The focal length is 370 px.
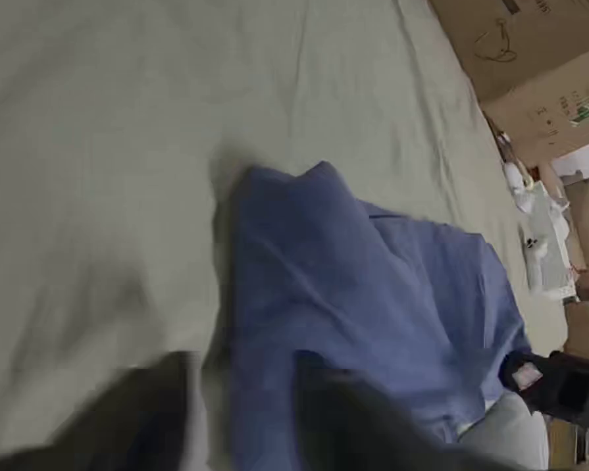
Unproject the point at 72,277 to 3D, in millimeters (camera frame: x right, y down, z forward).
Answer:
(-86, 18, 128)

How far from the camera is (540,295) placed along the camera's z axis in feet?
2.426

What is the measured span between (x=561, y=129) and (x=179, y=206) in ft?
3.899

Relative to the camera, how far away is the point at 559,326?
2.832ft

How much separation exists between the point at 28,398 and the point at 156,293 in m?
0.070

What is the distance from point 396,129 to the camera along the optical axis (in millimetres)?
375

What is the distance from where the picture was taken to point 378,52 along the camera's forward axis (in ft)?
1.368

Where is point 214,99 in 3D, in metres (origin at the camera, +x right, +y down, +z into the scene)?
(-0.046, -0.080, 0.207)

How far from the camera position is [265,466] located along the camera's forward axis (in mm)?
144

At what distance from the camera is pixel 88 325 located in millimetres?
128

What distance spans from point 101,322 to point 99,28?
15.2 cm

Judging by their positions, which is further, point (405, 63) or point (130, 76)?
point (405, 63)

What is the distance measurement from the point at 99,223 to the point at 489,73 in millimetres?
981

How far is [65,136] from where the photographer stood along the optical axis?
13.8 centimetres

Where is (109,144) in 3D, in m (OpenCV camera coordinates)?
(-0.084, -0.041, 0.153)

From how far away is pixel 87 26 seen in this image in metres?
0.156

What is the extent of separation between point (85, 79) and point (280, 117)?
0.132 m

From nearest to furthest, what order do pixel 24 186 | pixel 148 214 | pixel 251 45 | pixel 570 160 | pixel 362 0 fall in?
pixel 24 186 < pixel 148 214 < pixel 251 45 < pixel 362 0 < pixel 570 160

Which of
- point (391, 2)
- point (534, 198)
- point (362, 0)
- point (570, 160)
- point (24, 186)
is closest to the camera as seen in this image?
point (24, 186)

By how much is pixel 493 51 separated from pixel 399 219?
0.801 metres

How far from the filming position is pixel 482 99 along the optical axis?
32.74 inches

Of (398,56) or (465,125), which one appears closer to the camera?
(398,56)

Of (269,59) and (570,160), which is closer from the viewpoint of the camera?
(269,59)
